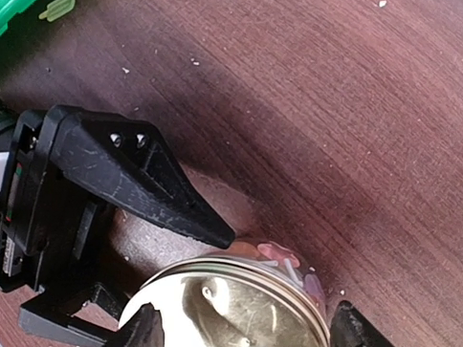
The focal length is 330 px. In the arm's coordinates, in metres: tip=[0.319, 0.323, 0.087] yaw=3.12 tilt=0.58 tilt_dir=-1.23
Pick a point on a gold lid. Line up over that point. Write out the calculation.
Gold lid: at (233, 320)
Going straight down, the gripper lands at: (249, 312)
Error right in the image ≈ -0.005 m
Error up in the image ≈ -0.004 m
Image right, in the arm's axes = (cos(yaw), sin(yaw)) = (cos(3.12), sin(3.12)) = (-1.000, 0.022)
Image up, in the arm's axes = (-sin(yaw), cos(yaw)) = (-0.022, -1.000)
Move = error right × image right + error up × image up = -0.005 × (-1.000, 0.022) + (-0.004) × (-0.022, -1.000) = (0.005, 0.004) m
Goal = tip + move = (0.319, 0.323) + (0.005, 0.004) = (0.324, 0.327) m
Length of the move = √(0.005² + 0.004²) = 0.006 m
Lined up to begin with (within 0.02 m)? 0.006 < 0.02, so yes
